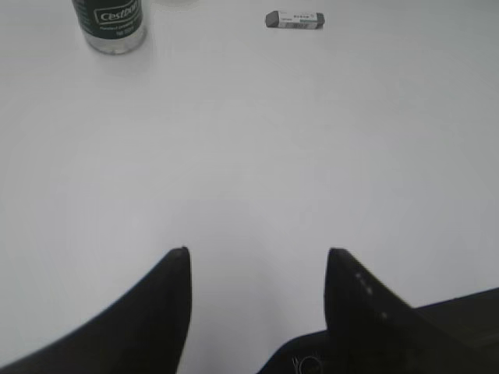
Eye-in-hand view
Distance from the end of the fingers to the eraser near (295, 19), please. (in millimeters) 367 millimeters, roughly.
